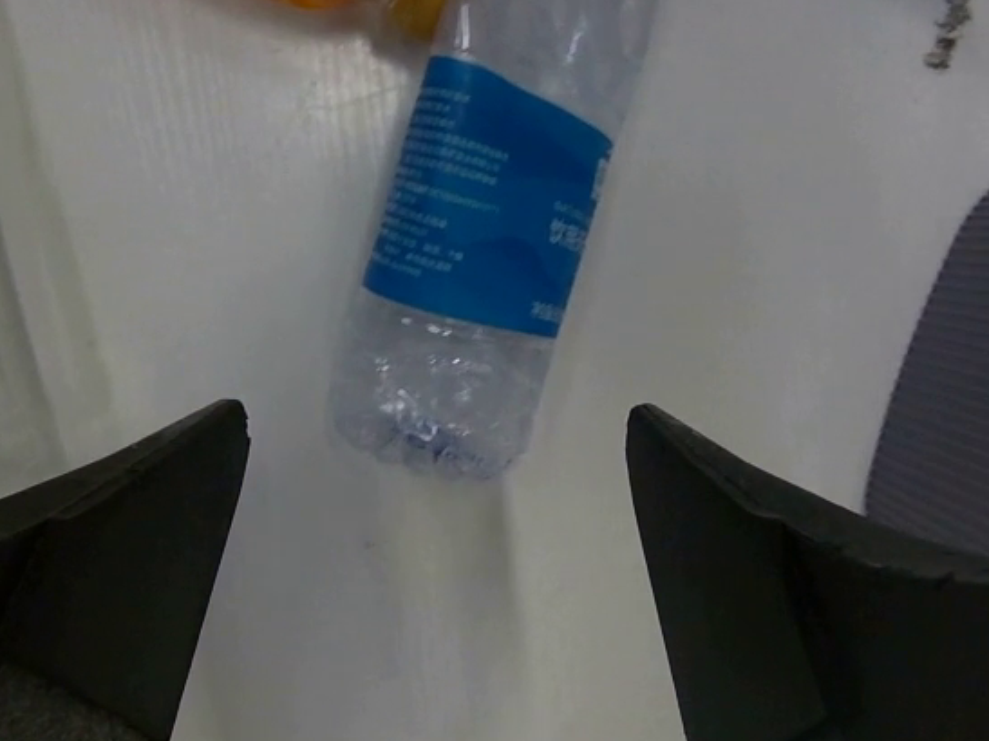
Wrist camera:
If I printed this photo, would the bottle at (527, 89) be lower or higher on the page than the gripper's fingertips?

Higher

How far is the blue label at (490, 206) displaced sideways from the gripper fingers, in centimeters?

right by 1.3

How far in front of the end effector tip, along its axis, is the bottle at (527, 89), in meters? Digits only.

0.088

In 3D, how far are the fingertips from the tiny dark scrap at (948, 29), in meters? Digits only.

0.260

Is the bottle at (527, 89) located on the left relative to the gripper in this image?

No

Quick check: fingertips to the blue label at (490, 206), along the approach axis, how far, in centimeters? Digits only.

6.0

